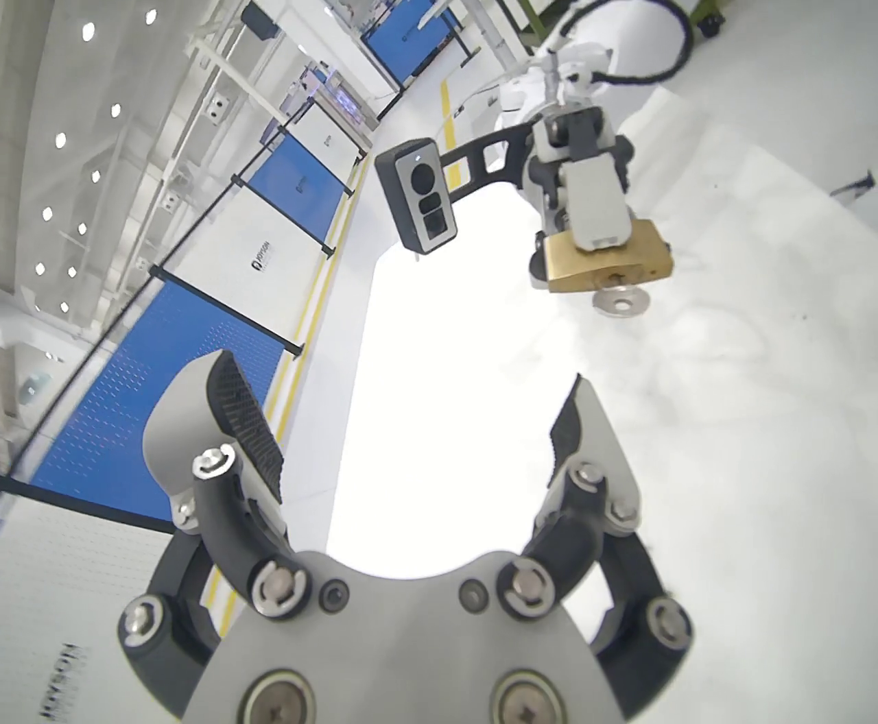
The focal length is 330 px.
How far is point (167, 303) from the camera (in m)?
2.082
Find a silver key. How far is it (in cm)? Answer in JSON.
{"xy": [618, 302], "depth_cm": 13.2}
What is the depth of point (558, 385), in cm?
31.6
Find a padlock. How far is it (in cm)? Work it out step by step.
Location: (607, 258)
Endpoints: (547, 266), (668, 245)
Size in pixels = √((668 − 547)² + (266 − 245)²) = 123 px
Actual size ≈ 4.6 cm
Distance from the camera = focal length × actual size ÷ size in pixels = 330 × 4.6 ÷ 123 = 12.3 cm
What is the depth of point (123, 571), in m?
1.429
